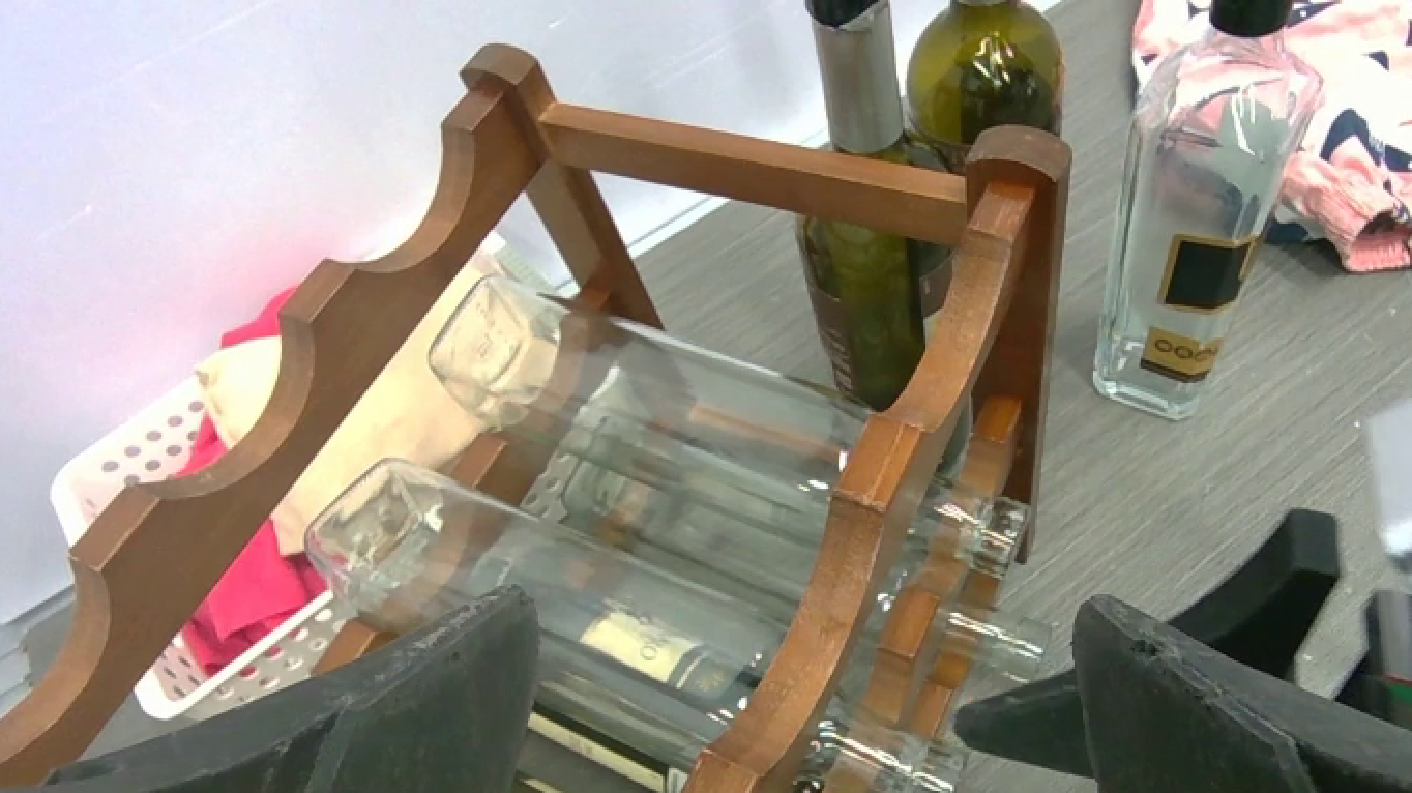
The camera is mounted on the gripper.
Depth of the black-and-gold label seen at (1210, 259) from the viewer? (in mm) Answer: 406 mm
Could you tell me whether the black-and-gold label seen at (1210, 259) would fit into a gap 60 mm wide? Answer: yes
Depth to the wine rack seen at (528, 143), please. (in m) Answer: 0.353 m
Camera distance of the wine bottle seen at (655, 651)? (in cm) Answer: 30.8 cm
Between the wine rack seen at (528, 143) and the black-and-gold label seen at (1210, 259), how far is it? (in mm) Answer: 300 mm
